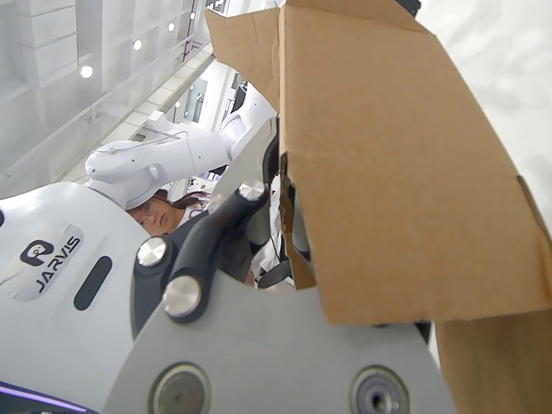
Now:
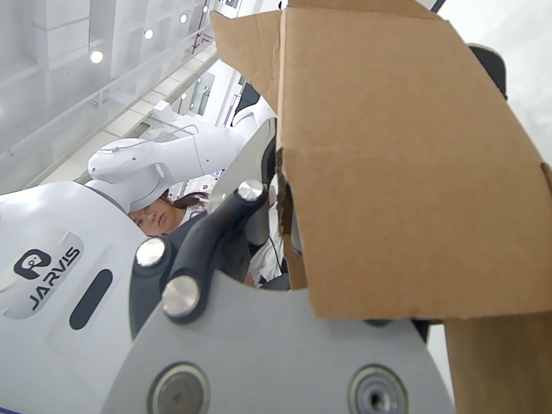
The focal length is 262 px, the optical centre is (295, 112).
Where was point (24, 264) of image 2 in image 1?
[30, 253]
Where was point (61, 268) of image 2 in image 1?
[63, 255]
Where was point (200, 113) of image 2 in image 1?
[195, 120]
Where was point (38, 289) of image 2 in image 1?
[43, 274]
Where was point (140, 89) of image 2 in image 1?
[133, 101]
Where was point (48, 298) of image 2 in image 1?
[53, 282]
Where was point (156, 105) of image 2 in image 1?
[150, 115]
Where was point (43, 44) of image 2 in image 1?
[32, 62]
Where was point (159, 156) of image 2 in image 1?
[154, 158]
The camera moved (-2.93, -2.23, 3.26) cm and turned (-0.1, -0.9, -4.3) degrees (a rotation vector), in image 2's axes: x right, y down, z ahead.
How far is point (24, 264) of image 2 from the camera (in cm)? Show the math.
Same point in image 1: (30, 253)
Lens distortion: too large to triangulate
Depth by eye ≈ 25.6 cm
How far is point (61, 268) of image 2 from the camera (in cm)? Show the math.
Same point in image 1: (63, 255)
Lens distortion: too large to triangulate
Depth by eye ≈ 27.2 cm
